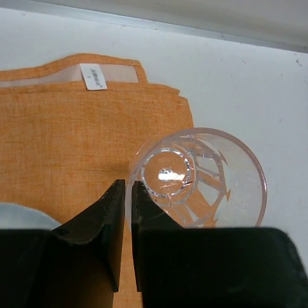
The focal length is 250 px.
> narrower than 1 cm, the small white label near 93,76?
no
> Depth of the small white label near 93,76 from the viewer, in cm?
30.5 cm
